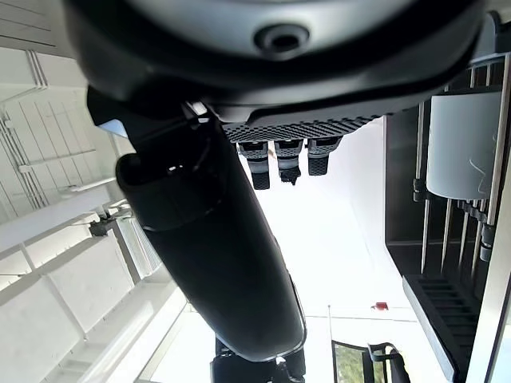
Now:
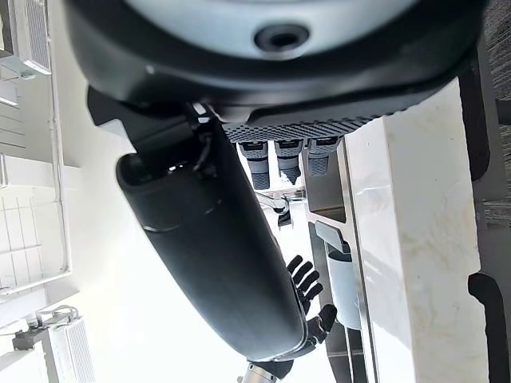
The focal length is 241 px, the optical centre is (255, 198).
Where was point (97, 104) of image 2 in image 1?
on the gripper
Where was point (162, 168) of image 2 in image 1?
on the gripper
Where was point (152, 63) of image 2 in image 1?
on the gripper
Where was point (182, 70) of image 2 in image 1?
on the gripper
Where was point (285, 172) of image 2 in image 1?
moved
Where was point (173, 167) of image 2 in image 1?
on the gripper
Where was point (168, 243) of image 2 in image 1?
on the gripper
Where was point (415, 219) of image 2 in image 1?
out of view
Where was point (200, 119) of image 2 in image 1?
on the gripper
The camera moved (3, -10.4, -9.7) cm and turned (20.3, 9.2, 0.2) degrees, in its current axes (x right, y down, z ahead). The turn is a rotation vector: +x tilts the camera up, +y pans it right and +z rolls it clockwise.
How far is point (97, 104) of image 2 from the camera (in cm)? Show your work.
Same point in image 1: it moves with the camera, so can't triangulate
Estimated depth ≈ 5.2 cm
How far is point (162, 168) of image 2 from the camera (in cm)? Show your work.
Same point in image 1: it moves with the camera, so can't triangulate
Estimated depth ≈ 5.8 cm
